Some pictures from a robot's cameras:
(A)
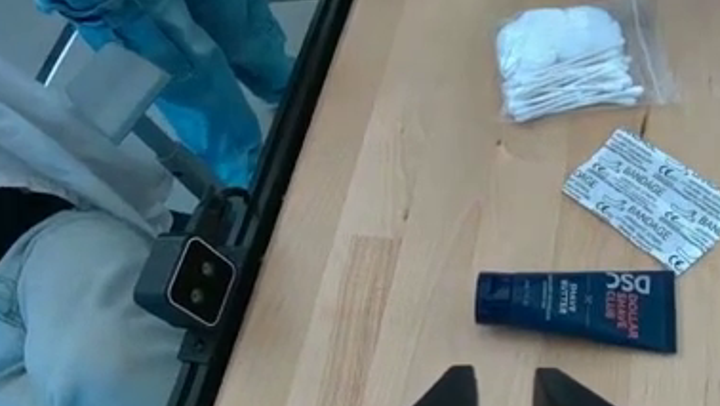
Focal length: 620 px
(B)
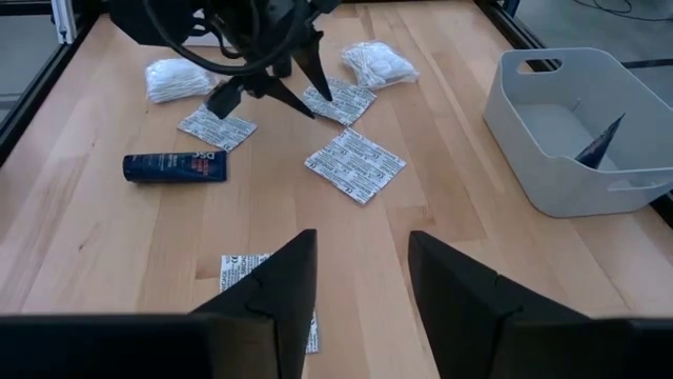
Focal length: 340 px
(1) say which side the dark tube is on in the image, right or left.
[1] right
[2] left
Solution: 2
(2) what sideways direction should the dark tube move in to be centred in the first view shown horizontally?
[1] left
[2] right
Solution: 1
